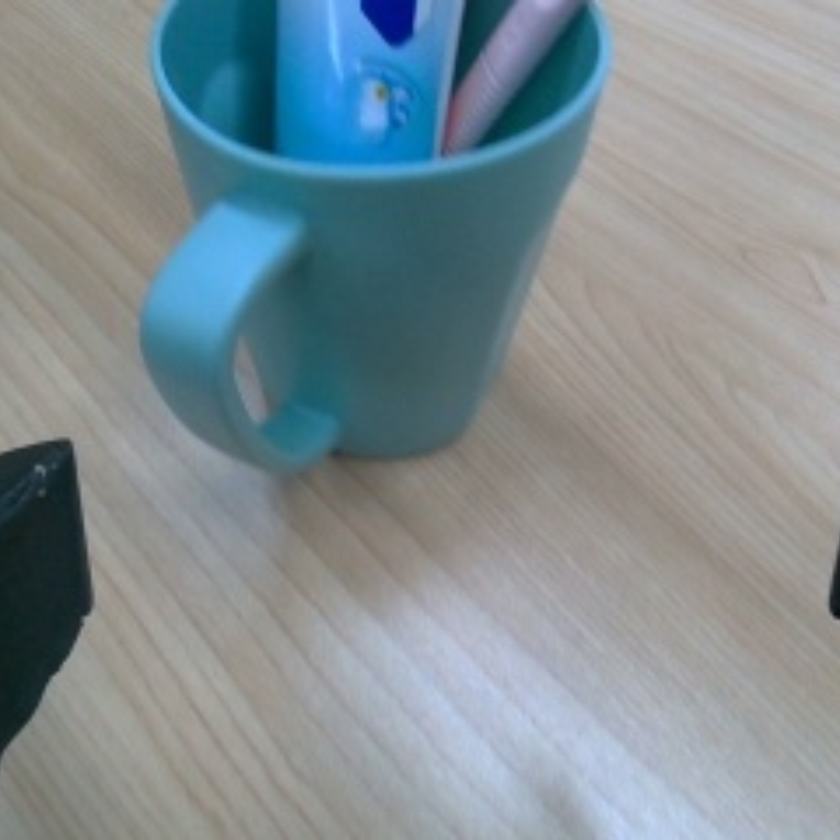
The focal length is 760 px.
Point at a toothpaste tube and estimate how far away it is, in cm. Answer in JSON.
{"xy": [362, 82], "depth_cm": 14.6}
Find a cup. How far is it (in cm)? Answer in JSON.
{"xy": [351, 271], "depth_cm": 13.6}
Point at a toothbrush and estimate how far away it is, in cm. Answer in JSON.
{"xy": [502, 64], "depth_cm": 15.8}
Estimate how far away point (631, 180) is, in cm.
27.2
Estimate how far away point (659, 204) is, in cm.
26.4
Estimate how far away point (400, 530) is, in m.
0.195
